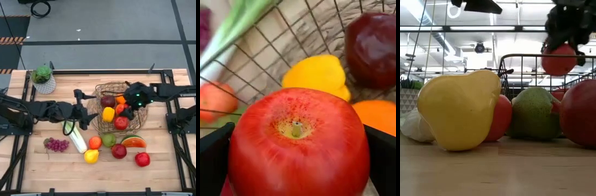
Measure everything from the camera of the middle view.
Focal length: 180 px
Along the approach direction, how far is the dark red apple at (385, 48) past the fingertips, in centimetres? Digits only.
8.7
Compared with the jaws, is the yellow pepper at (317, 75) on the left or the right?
right
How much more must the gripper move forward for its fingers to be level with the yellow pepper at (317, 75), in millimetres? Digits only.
97
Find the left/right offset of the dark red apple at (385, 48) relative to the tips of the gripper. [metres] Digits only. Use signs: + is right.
+0.095
